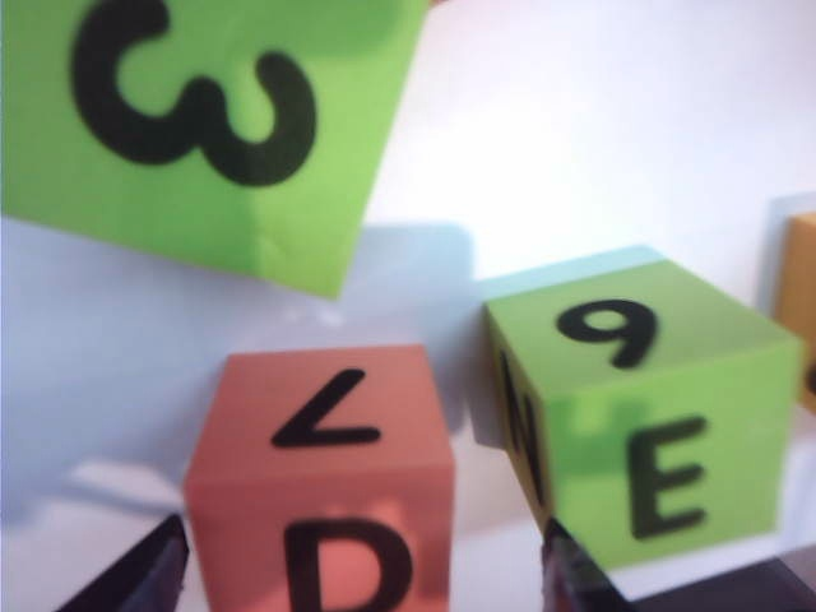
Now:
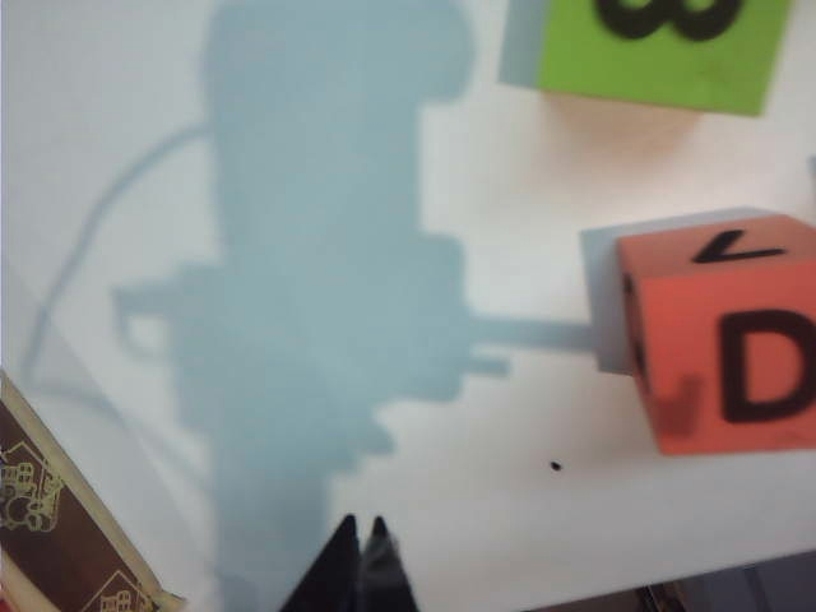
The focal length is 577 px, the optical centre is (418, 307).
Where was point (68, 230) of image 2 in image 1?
out of view
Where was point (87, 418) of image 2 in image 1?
out of view
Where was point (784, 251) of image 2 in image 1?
[380, 436]
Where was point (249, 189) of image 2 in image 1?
out of view
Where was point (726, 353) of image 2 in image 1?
[297, 566]
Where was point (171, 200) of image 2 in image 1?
out of view
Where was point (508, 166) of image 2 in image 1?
[73, 243]
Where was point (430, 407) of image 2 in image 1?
out of view
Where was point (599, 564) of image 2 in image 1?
out of view
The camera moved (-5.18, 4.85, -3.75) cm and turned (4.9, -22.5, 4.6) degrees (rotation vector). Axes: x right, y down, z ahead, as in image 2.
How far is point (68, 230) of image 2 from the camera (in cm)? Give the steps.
Match in image 1: out of view, so can't triangulate
Depth ≈ 23.4 cm
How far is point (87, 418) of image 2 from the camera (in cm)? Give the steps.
Match in image 1: out of view, so can't triangulate
Depth ≈ 26.4 cm
